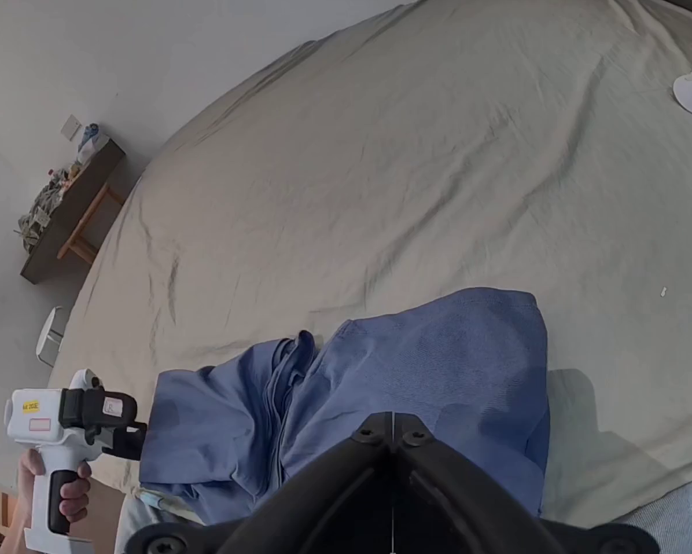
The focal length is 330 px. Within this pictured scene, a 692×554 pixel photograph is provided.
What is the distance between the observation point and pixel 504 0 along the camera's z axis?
2.068ft

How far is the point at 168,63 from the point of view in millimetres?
1197

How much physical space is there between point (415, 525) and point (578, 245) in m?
0.26

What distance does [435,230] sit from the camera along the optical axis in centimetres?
31.8

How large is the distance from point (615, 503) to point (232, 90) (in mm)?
1695

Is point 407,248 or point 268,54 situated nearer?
point 407,248

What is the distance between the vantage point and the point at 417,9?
0.85 m

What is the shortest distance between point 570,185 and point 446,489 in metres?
0.31

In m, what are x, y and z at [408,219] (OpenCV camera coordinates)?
(0.066, -0.062, 0.344)

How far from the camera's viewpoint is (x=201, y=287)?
0.49m

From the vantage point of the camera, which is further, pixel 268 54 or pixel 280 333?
pixel 268 54

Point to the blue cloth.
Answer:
(376, 373)

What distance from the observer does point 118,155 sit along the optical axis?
1538 millimetres

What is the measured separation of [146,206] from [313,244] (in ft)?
2.85

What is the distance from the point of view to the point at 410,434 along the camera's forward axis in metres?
0.09

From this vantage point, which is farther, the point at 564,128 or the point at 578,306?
the point at 564,128

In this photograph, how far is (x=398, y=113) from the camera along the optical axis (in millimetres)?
482

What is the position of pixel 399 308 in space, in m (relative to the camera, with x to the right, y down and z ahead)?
(0.048, 0.029, 0.291)
